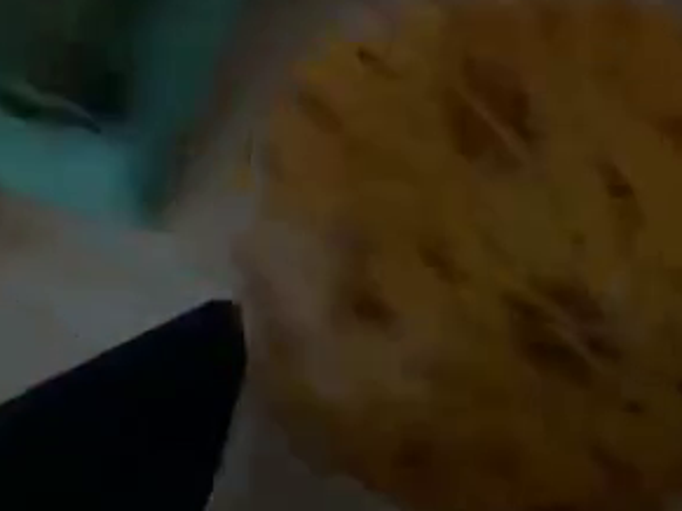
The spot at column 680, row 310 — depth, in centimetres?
Somewhere near 7.6 cm.
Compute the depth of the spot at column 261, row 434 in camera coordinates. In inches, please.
It's about 4.7 in away.
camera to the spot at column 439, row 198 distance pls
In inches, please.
Looks like 3.2 in.
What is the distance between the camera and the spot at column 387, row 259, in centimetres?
I'd estimate 8.1 cm.
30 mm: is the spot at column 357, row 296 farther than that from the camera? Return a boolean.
True
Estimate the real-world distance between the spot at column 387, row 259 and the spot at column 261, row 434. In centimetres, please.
Estimated: 4.9 cm.
